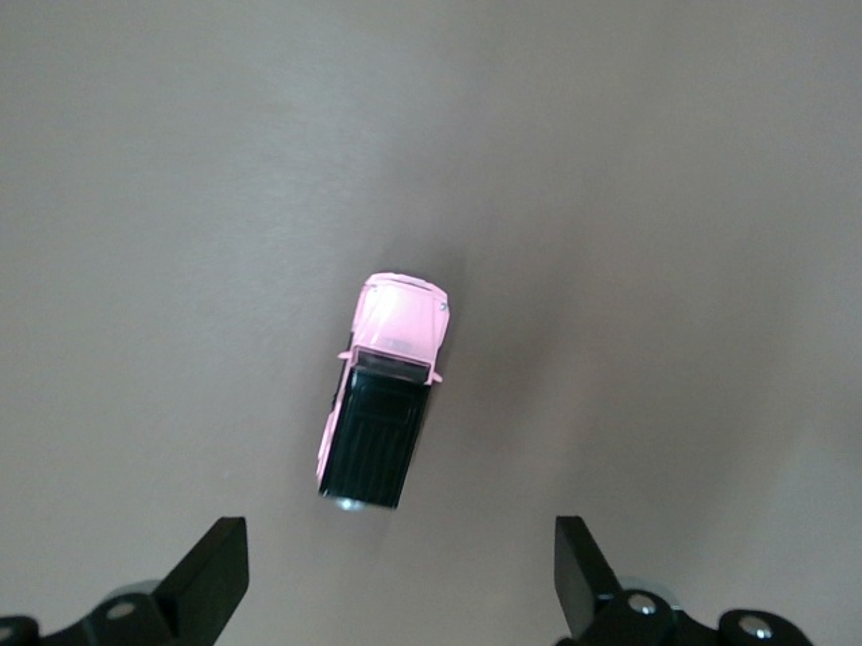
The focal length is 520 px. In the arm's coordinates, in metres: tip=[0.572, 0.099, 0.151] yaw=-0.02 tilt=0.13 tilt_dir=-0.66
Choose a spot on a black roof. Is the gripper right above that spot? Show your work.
Black roof: pixel (381, 390)
Going straight down, the gripper lands at: (392, 414)
Gap right in the picture ≈ -0.005 m
Gap up in the picture ≈ 0.013 m
Picture right, in the arm's axes = (cos(yaw), sin(yaw)) = (cos(-0.02), sin(-0.02)) = (1.000, -0.020)
Picture up, in the arm's axes = (-sin(yaw), cos(yaw)) = (0.020, 1.000)
Move = gap right · picture right + gap up · picture up = -0.005 · (1.000, -0.020) + 0.013 · (0.020, 1.000) = (-0.005, 0.013) m
Goal = tip + move = (0.572, 0.099) + (-0.005, 0.013) = (0.567, 0.112) m
Distance to move = √((-0.005)² + 0.013²) = 0.014 m
Lined up (within 0.02 m)? 0.014 < 0.02, so yes
